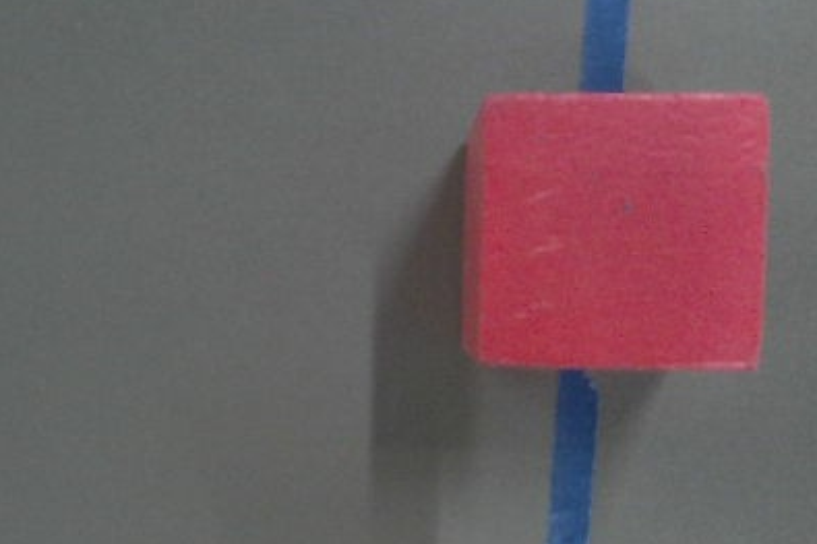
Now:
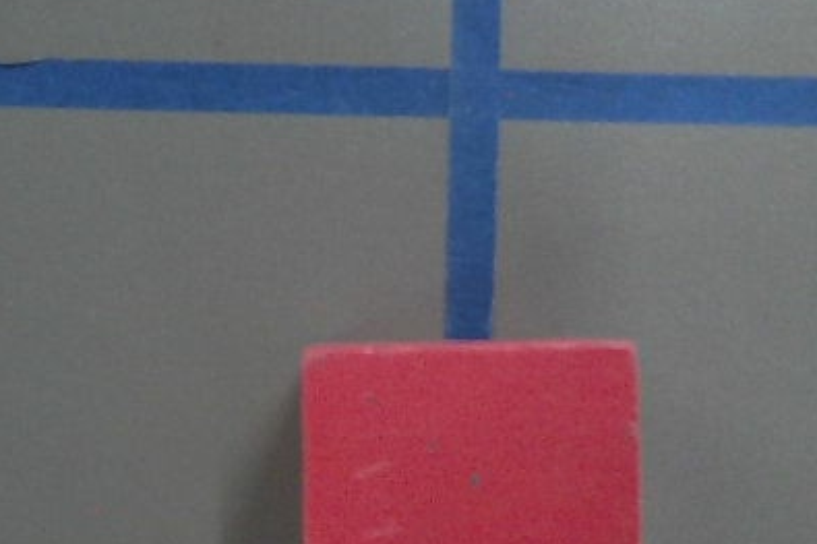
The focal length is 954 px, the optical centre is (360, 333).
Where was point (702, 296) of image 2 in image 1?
[809, 101]
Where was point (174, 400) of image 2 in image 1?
[339, 182]
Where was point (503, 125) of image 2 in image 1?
out of view
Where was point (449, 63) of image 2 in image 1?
out of view
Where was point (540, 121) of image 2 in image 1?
out of view
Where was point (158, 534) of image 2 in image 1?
[321, 298]
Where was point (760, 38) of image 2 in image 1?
out of view
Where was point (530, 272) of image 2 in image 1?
[657, 76]
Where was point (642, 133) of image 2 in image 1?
out of view
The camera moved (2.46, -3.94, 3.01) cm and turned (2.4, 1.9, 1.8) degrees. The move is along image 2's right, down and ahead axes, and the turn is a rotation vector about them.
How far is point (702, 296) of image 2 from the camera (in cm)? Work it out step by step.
In image 1: (809, 101)
Lens distortion: small
Corrected for the turn = (809, 101) rotated by (-2.4, -1.9, -1.8) degrees = (760, 133)
Disparity in y = 133 - 296 = -163 px
Pixels from centre = 133 - 333 = -200 px
Depth = (focal length × move down - pixels from centre × move ahead) / disparity = (954 × (-3.94) - (-200) × 3.01) / (-163) = (-3758.76 - (-602)) / (-163) = -3156.76 / (-163) = 19.4 cm
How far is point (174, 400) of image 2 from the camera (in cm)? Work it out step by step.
In image 1: (339, 182)
Lens distortion: small
Corrected for the turn = (339, 182) rotated by (-2.4, -1.9, -1.8) degrees = (303, 224)
Disparity in y = 224 - 400 = -176 px
Pixels from centre = 224 - 333 = -109 px
Depth = (focal length × move down - pixels from centre × move ahead) / disparity = (954 × (-3.94) - (-109) × 3.01) / (-176) = (-3758.76 - (-328.09)) / (-176) = -3430.67 / (-176) = 19.5 cm
